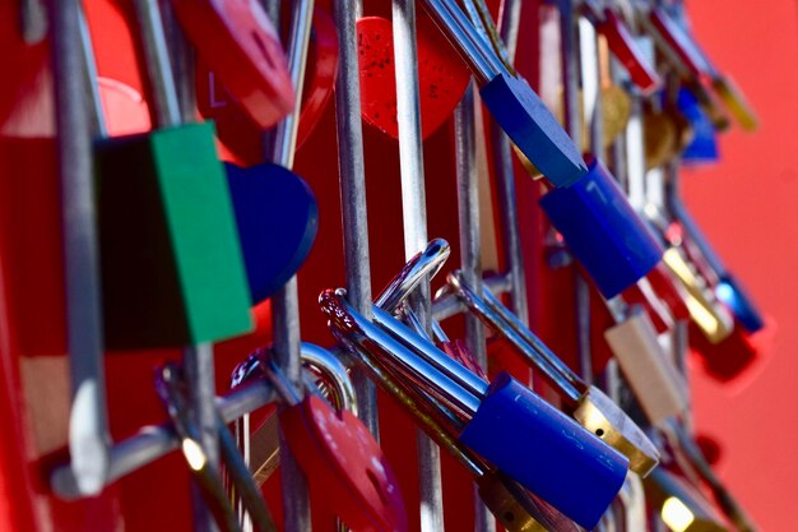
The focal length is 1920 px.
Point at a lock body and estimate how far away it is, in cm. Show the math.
Pixel: (168, 241)
Edges: (156, 132), (179, 346)
Size in the image = √((179 − 156)² + (346 − 132)²) = 215 px
Physical size ≈ 3.7 cm
Distance from the camera = focal length × physical size ÷ size in the image = 1920 × 3.7 ÷ 215 = 33.0 cm
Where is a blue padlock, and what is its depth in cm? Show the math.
Pixel: (603, 230)
Edges: (573, 185), (638, 280)
Size in the image = √((638 − 573)² + (280 − 185)²) = 115 px
Physical size ≈ 2.9 cm
Distance from the camera = focal length × physical size ÷ size in the image = 1920 × 2.9 ÷ 115 = 48.4 cm
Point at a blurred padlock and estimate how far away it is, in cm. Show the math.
Pixel: (562, 379)
Edges: (450, 274), (654, 466)
Size in the image = √((654 − 450)² + (466 − 274)²) = 280 px
Physical size ≈ 6.9 cm
Distance from the camera = focal length × physical size ÷ size in the image = 1920 × 6.9 ÷ 280 = 47.3 cm
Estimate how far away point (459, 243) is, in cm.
48.8
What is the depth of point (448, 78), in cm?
45.0
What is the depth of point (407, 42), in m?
0.429
